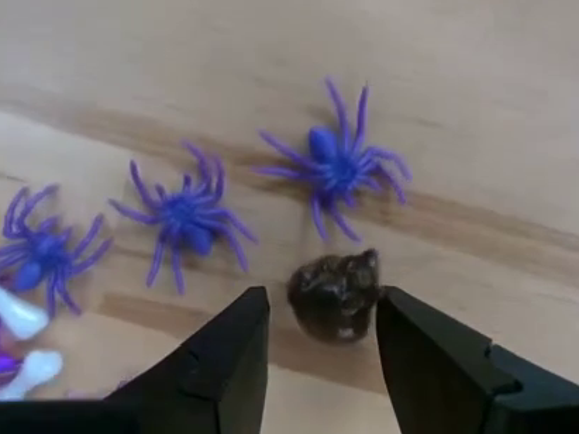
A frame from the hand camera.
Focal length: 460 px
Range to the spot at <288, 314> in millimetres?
114 mm
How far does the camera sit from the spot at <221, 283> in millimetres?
112 mm
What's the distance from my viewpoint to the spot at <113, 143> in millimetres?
104 mm
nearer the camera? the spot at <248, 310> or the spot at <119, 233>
The spot at <248, 310>
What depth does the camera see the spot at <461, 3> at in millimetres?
94 mm
